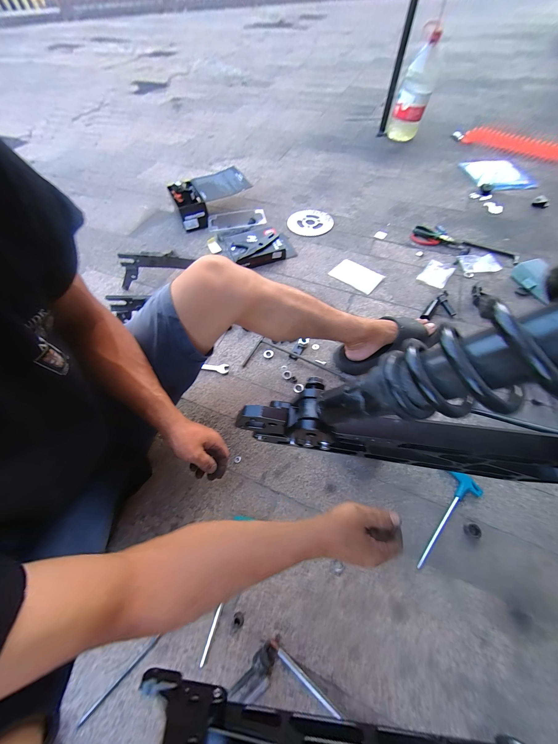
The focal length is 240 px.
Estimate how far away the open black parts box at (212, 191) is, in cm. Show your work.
Opposite edges: (177, 211), (249, 181)
Real span ≈ 29.7 cm
Span in the image = sqrt((249 - 177)^2 + (211 - 181)^2) = 78 px
Depth = focal length * real span / span in the image = 240 * 29.7 / 78 = 91.4 cm
